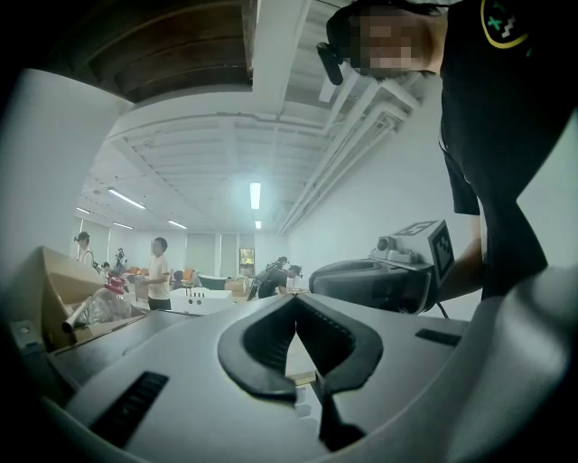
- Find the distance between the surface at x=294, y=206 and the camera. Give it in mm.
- 3056 mm.
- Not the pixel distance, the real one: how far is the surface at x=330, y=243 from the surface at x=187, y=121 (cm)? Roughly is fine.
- 270 cm.
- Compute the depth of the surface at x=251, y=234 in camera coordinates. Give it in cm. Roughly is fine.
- 489 cm.
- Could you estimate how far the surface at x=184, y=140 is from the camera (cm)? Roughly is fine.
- 136 cm.
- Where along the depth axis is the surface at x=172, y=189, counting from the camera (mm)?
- 2385 mm.
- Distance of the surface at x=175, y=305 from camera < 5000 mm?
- Yes.
